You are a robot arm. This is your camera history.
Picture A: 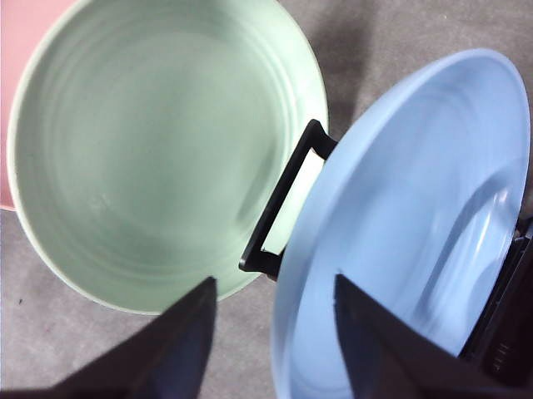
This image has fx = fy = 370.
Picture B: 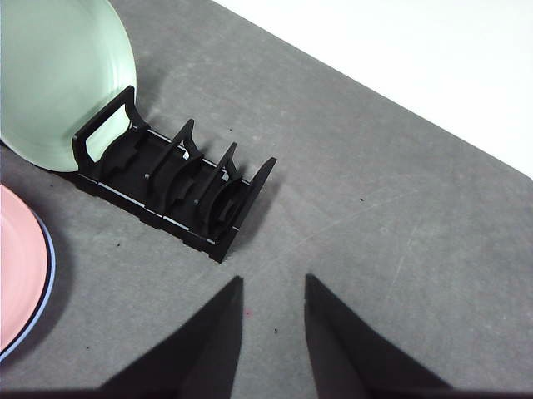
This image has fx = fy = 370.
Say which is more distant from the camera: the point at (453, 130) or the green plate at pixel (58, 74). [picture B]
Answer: point at (453, 130)
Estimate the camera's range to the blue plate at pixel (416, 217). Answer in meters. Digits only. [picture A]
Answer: 0.206
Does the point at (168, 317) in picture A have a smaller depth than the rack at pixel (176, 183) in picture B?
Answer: Yes
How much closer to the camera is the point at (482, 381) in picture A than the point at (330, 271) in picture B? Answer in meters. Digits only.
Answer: 0.416
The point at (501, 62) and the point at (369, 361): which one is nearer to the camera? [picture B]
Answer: point at (369, 361)
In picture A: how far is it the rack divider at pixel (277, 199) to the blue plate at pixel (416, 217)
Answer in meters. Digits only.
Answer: 0.081
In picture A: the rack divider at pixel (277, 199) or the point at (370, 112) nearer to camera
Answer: point at (370, 112)
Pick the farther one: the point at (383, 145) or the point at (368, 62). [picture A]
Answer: point at (368, 62)
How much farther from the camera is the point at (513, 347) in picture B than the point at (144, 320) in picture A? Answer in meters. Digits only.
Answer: 0.196
